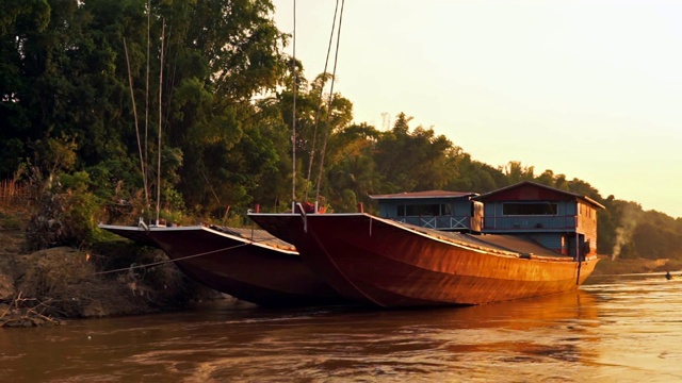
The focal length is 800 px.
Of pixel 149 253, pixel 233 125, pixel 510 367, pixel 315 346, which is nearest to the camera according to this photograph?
pixel 510 367

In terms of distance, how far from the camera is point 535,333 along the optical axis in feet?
53.1

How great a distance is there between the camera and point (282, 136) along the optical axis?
4909 centimetres

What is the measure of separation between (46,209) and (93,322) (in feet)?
16.5

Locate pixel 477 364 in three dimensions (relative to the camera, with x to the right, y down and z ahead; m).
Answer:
(2.10, 2.65, 12.20)

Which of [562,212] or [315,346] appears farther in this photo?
[562,212]

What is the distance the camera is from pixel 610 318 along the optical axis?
19.5m

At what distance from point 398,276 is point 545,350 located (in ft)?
22.2

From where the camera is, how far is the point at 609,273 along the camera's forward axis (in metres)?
58.9

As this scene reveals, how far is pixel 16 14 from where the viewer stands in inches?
1115

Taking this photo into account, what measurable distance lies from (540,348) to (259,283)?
10.4 metres

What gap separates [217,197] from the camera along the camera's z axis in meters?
38.4

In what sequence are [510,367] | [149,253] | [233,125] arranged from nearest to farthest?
[510,367], [149,253], [233,125]

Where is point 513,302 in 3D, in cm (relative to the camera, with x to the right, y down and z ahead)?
(553, 358, 2561)

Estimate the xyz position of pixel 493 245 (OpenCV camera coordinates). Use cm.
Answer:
(501, 176, 2611)

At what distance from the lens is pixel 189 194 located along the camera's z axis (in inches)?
1471

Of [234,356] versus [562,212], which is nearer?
[234,356]

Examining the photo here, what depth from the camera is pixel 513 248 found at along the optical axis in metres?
27.4

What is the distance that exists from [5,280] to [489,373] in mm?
12435

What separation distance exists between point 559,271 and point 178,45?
19.0 meters

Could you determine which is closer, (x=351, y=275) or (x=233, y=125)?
(x=351, y=275)

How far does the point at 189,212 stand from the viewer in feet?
118

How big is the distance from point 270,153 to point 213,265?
18.6 meters
